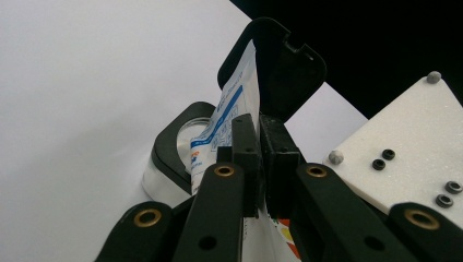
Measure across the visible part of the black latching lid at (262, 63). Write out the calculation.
Physical size: about 7.1 cm
Opposite edges: (235, 46), (311, 94)
Size in pixels = sqrt((311 - 235)^2 + (94 - 46)^2) = 90 px
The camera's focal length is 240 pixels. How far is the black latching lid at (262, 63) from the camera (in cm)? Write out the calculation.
Depth = focal length * physical size / size in pixels = 240 * 7.1 / 90 = 18.9 cm
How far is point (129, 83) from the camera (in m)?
0.284
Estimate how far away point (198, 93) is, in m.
0.323
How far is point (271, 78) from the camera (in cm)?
19.2
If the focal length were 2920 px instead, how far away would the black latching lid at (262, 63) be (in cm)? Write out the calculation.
Depth = focal length * physical size / size in pixels = 2920 * 7.1 / 90 = 230.4 cm
